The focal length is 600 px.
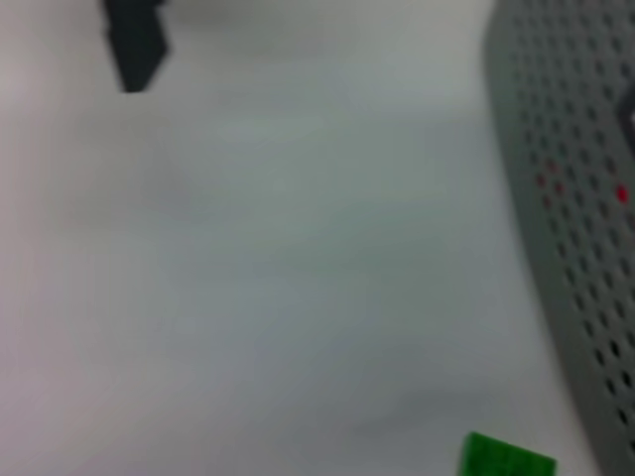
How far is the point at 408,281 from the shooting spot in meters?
0.254

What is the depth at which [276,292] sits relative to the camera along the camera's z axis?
0.815 feet

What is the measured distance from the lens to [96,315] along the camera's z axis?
24.0cm

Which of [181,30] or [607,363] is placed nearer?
[607,363]

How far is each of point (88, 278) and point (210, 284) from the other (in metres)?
0.049

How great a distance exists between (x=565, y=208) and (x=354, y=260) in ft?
0.281

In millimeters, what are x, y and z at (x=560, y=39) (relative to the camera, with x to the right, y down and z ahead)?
(82, -71, 211)

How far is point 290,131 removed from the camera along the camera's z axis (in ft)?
0.936

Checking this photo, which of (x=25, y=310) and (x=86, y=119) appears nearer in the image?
(x=25, y=310)

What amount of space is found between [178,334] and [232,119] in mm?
107

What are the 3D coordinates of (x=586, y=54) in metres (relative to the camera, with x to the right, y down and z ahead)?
(0.084, -0.060, 0.195)

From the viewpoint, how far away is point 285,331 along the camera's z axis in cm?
24.1

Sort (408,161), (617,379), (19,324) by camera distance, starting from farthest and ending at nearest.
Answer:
1. (408,161)
2. (19,324)
3. (617,379)

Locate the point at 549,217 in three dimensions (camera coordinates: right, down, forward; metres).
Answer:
(0.085, -0.009, 0.229)

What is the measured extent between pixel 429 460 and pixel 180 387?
97mm

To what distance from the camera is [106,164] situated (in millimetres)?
272

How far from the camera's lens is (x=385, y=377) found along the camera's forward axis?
23.5cm

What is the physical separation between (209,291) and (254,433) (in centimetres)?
6.0

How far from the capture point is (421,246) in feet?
0.859

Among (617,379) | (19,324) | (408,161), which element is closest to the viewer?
(617,379)

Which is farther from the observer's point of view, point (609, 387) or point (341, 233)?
point (341, 233)

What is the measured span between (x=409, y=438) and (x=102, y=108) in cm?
20.2

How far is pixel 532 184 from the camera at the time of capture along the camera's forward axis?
0.790ft
